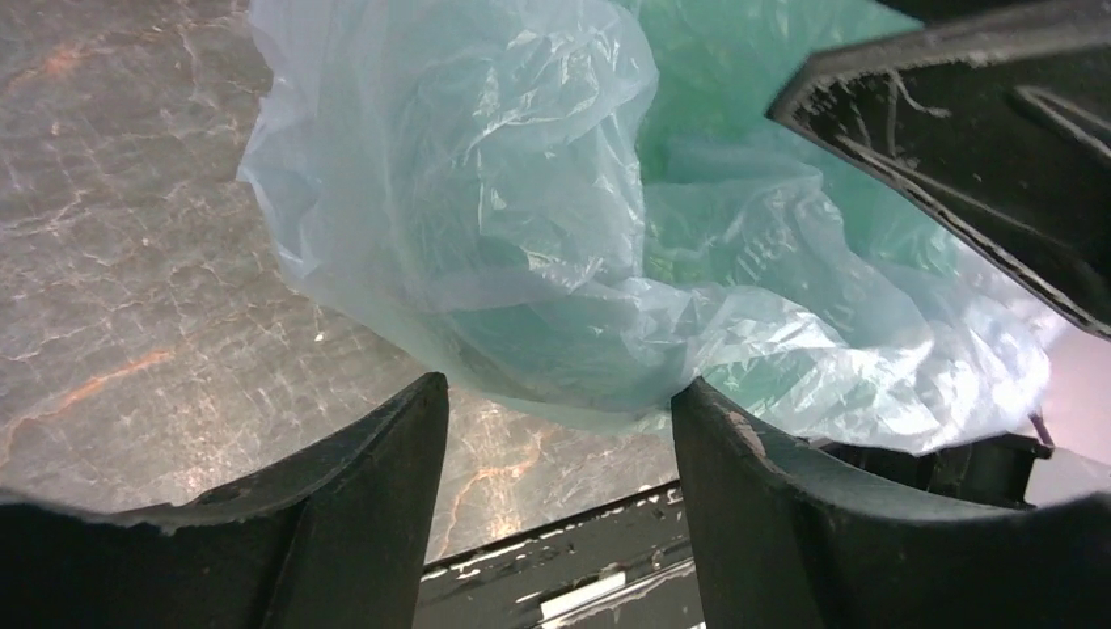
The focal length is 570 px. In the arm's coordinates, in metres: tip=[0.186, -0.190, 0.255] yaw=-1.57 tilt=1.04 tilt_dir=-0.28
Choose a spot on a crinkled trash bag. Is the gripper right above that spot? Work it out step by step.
Crinkled trash bag: at (541, 199)
Going straight down, the gripper lands at: (557, 387)
Error right in the picture ≈ -0.017 m
Error up in the picture ≈ 0.039 m
Picture right, in the arm's axes = (cos(yaw), sin(yaw)) = (cos(-1.57), sin(-1.57)) = (0.001, -1.000)
Picture up, in the arm's axes = (-sin(yaw), cos(yaw)) = (1.000, 0.001)
Move = error right × picture right + error up × picture up = -0.017 × (0.001, -1.000) + 0.039 × (1.000, 0.001) = (0.039, 0.017) m
New position = tip + move = (0.186, -0.190) + (0.039, 0.017) = (0.225, -0.173) m
Length of the move = √(0.039² + 0.017²) = 0.043 m
Lined up (within 0.02 m)? 0.043 ≥ 0.02, so no
